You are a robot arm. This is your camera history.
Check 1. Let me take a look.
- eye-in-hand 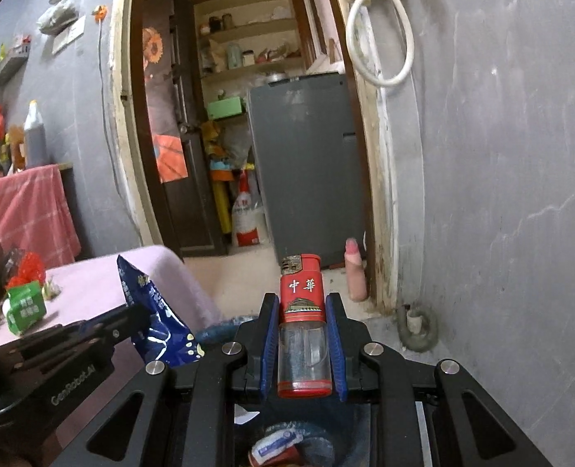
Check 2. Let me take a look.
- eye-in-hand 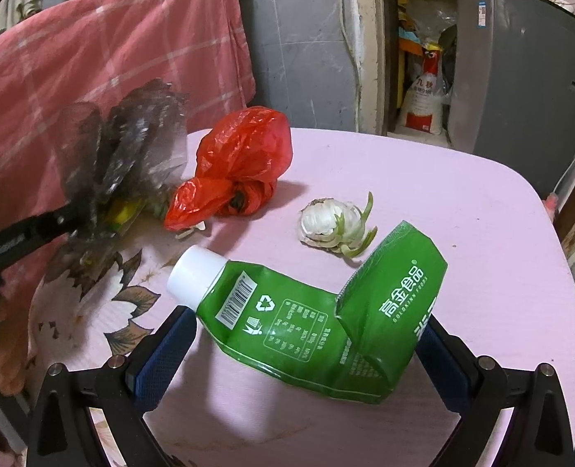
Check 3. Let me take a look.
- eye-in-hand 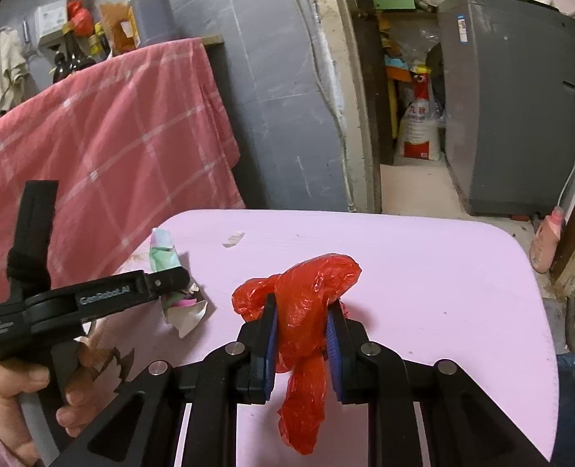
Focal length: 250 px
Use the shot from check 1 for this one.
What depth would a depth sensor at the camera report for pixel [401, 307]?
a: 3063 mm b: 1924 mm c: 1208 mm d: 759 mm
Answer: d
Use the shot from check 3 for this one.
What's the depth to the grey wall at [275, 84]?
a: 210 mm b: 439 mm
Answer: b
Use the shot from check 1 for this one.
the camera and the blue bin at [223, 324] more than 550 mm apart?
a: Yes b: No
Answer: b
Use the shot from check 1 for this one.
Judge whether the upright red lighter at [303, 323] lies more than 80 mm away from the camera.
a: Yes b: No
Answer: a
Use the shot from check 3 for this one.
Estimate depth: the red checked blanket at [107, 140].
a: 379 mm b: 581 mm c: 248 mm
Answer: c
